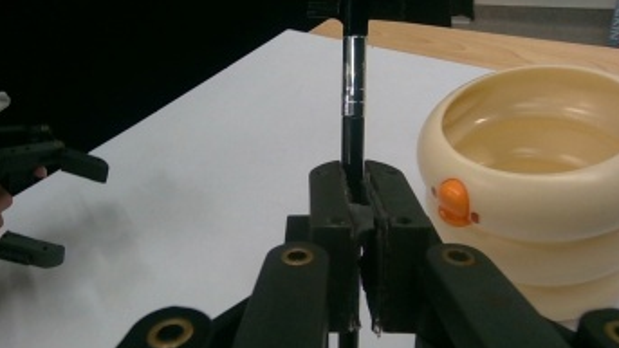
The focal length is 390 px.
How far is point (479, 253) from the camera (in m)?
0.074
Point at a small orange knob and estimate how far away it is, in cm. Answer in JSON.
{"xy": [452, 192], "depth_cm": 16.3}
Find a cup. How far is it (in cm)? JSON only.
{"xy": [549, 141], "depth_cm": 20.9}
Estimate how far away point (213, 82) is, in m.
0.556
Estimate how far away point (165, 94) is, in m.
1.125
